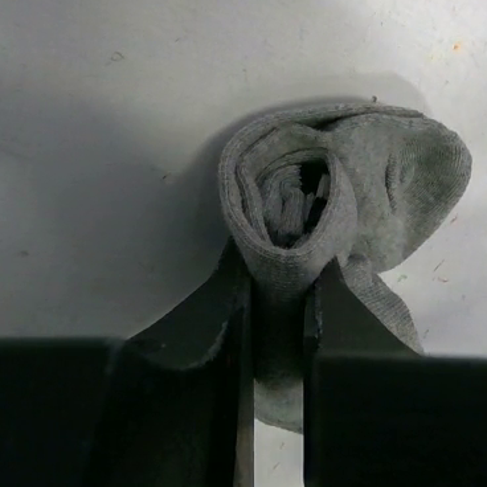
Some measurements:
[INFO] the light grey sock horizontal side vs hand: Right.
[INFO] the light grey sock forward separation from fingertips along the gripper's axis: 3 centimeters.
